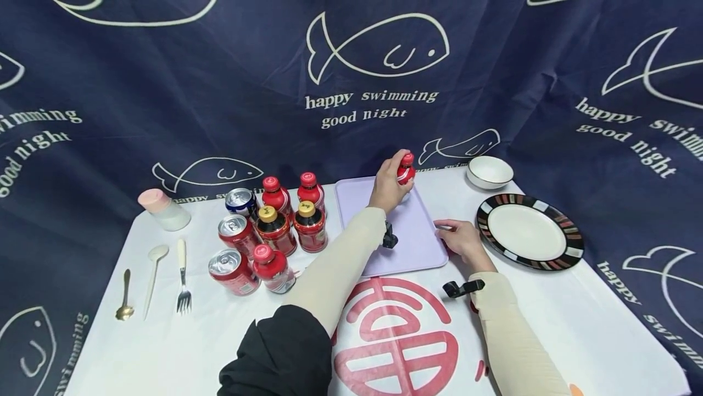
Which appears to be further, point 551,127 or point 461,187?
point 461,187

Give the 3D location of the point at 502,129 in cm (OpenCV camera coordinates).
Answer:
(39.8, -19.1, 65.3)

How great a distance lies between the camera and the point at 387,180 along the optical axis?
52.9cm

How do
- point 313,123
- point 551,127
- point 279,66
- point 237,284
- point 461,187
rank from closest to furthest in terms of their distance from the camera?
point 279,66 < point 237,284 < point 313,123 < point 551,127 < point 461,187

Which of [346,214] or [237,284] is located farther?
[346,214]

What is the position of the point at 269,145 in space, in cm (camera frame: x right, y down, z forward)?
(-15.8, -12.1, 53.9)

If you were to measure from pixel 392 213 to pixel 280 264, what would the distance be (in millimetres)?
310

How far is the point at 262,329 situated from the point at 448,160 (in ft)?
2.088

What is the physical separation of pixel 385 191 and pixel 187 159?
0.424 meters

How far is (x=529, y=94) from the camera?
1.891 feet

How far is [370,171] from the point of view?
0.672 metres

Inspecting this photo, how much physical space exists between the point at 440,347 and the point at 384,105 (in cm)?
50.5

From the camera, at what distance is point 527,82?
1.820 ft

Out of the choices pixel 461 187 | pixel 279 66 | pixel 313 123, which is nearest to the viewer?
pixel 279 66

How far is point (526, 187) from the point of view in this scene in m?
0.707

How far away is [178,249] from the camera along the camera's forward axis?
0.578 metres

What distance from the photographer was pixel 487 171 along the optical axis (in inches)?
26.28

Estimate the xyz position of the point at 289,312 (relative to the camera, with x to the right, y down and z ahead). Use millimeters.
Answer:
(-66, 150, 306)

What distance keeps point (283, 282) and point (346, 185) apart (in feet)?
1.040

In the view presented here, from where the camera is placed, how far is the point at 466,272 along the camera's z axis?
0.536 m

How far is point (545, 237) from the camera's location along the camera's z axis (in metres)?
0.559

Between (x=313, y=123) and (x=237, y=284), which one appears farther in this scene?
(x=313, y=123)

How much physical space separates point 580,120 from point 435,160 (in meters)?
0.297
